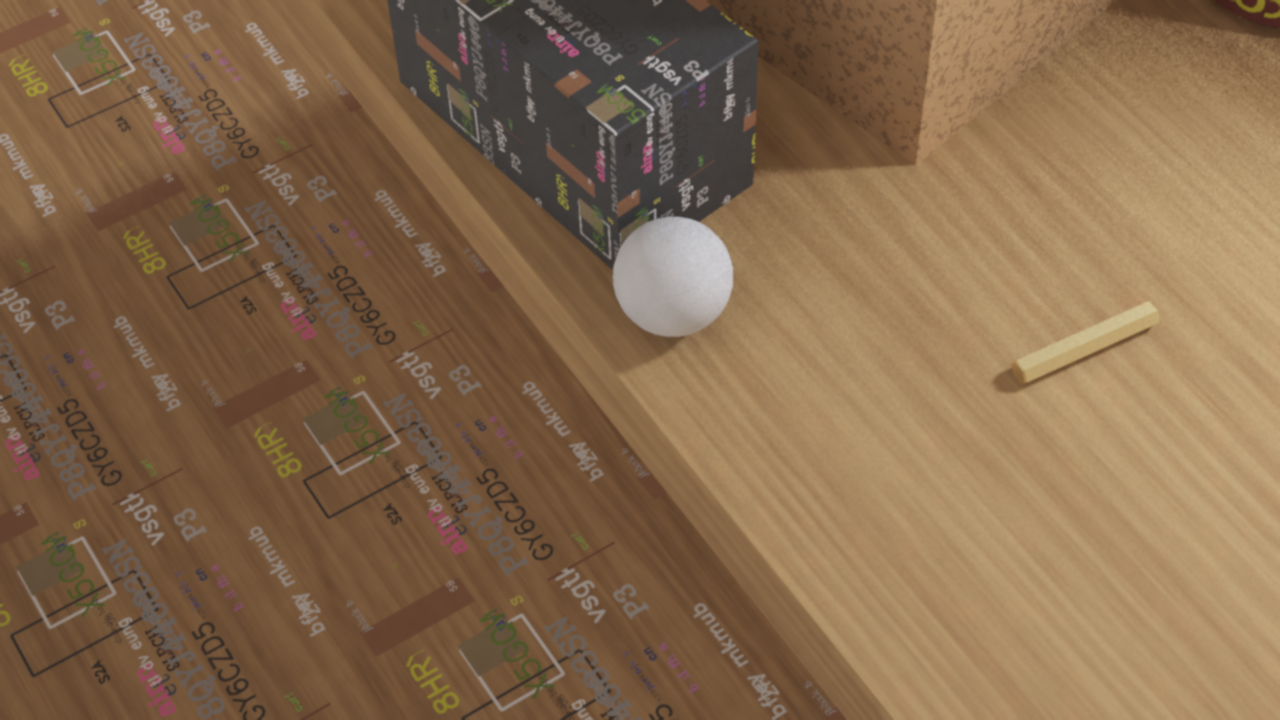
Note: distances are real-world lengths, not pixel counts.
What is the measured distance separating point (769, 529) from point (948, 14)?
0.183m

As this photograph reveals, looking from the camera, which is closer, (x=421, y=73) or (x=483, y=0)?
(x=483, y=0)

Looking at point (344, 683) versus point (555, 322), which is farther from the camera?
point (344, 683)

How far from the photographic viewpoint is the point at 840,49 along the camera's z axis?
74.7cm

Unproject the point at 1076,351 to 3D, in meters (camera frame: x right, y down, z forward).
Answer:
(0.144, -0.003, 0.697)

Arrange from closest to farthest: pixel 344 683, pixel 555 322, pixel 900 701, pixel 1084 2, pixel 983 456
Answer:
1. pixel 900 701
2. pixel 983 456
3. pixel 555 322
4. pixel 1084 2
5. pixel 344 683

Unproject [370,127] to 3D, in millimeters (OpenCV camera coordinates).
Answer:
(-231, -199, 1810)

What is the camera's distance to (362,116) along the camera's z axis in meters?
1.818

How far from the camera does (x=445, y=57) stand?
73.9 cm

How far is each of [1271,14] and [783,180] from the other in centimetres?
19.5

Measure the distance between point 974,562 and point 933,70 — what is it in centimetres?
17.3

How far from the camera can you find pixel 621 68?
0.686 m

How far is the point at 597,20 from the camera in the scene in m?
0.699

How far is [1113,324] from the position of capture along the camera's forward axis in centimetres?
70.2

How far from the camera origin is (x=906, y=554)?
2.167 feet

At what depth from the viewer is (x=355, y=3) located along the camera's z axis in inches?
31.90

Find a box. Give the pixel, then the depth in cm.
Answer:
[592, 102], 67.7 cm

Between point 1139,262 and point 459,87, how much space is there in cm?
24.4
